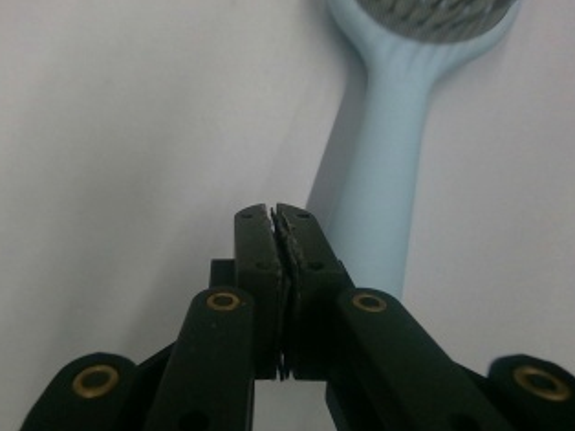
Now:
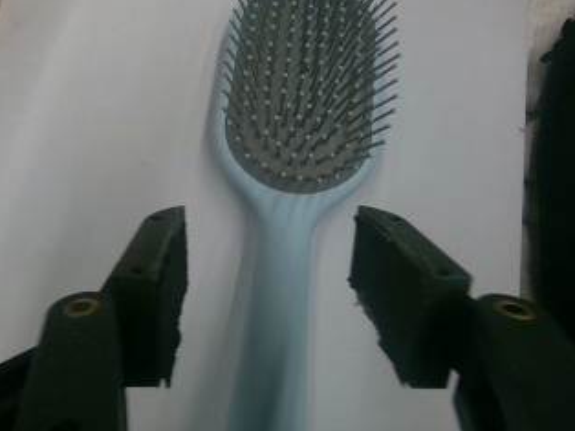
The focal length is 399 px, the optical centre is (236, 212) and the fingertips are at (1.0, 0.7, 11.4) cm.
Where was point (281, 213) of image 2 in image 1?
[397, 63]
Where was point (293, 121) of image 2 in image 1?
out of view
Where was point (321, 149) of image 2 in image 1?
out of view
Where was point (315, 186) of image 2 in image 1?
[443, 36]
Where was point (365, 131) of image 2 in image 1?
out of view
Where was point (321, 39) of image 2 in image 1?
out of view
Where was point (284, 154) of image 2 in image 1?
out of view
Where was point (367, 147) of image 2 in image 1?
out of view
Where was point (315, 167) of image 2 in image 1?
[447, 13]
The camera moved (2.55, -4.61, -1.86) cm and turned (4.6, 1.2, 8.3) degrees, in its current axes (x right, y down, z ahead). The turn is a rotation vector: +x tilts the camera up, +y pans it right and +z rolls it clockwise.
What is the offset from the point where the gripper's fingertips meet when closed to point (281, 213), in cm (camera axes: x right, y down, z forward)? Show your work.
Match in image 1: (397, 63)
Lens distortion: small
Corrected for the turn = (397, 63) rotated by (-4.6, -1.2, -8.3) degrees = (363, 79)
Parallax in y = 79 - 213 = -134 px
Pixels from centre = 79 - 212 = -133 px
Depth = (focal length * move down - pixels from centre * move ahead) / parallax = (399 * (-4.61) - (-133) * (-1.86)) / (-134) = (-1839.39 - 247.38) / (-134) = -2086.77 / (-134) = 15.6 cm
Right of the camera = (x - centre x) * depth / focal length = (281 - 236) * 15.6 / 399 = 1.8 cm
Down from the camera = (y - centre y) * depth / focal length = (213 - 212) * 15.6 / 399 = 0.0 cm
From the fingertips = (right, down, depth) - fingertips = (1.8, 0.0, 15.6) - (1.0, 0.7, 11.4) = (0.8, -0.7, 4.2) cm
Between the fingers? no
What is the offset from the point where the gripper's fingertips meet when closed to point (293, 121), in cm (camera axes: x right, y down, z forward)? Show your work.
Match in image 1: out of view, so can't triangulate
Depth ≈ 16.2 cm
Right of the camera = (x - centre x) * depth / focal length = (293 - 236) * 16.2 / 399 = 2.3 cm
Down from the camera = (y - centre y) * depth / focal length = (121 - 212) * 16.2 / 399 = -3.7 cm
From the fingertips = (right, down, depth) - fingertips = (2.3, -3.7, 16.2) - (1.0, 0.7, 11.4) = (1.3, -4.4, 4.8) cm
Between the fingers? no
